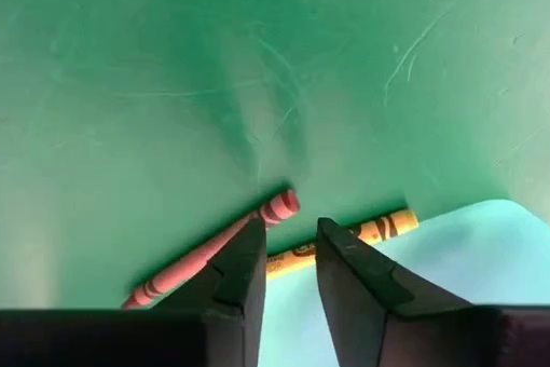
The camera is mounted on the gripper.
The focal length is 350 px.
- At what distance from the camera does the light teal tray at pixel <482, 255> appear?
Options: 30.6 cm | 15.6 cm
- 15.6 cm
- what's the side-to-side gap from the fingers to the light teal tray at pixel <482, 255>
Options: left: 8.7 cm | right: 8.7 cm
- right: 8.7 cm
- Is the yellow crayon at pixel <380, 226> on the gripper's right or left side?
Options: right | left
- right
- Teleop check — nudging the hand 1 cm forward, would it still be short of the yellow crayon at pixel <380, 226>?
Options: No | Yes
- Yes
